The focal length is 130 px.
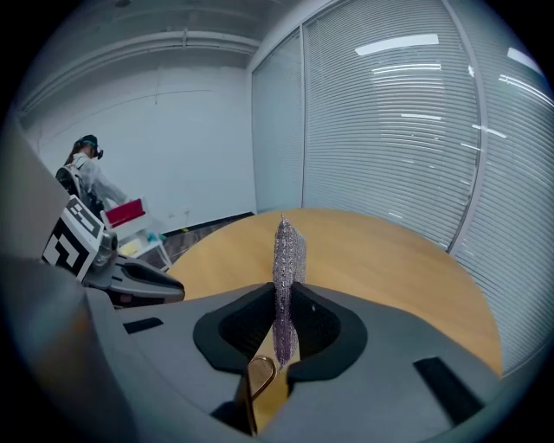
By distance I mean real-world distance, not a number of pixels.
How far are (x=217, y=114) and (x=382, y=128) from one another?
1893 mm

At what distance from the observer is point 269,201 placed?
163.6 centimetres

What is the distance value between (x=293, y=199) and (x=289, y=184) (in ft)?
0.476

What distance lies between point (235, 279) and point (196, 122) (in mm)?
2029

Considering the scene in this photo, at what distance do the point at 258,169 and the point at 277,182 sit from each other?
1.644ft

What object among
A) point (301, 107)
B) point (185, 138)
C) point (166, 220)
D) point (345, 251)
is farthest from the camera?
point (166, 220)

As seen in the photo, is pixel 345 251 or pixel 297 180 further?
pixel 297 180

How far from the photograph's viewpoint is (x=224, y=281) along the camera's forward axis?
0.903 ft

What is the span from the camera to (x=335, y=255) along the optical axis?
36.6cm

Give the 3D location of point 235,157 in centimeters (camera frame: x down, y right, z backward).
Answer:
(-90.2, -67.0, -165.9)

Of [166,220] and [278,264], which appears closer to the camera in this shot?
[278,264]

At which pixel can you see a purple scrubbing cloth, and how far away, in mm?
(286, 255), 102 mm

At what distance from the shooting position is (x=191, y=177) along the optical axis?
1.543 metres

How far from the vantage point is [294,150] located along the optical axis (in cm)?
102.6

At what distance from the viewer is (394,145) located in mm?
448

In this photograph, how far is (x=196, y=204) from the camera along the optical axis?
1.720 metres

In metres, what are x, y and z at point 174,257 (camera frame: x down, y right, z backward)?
(0.464, -1.385, -1.352)

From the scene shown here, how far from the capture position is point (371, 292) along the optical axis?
240mm
